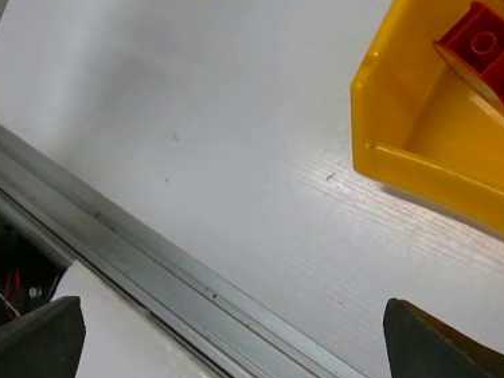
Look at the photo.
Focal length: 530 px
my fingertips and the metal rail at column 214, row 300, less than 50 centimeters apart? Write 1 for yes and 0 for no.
1
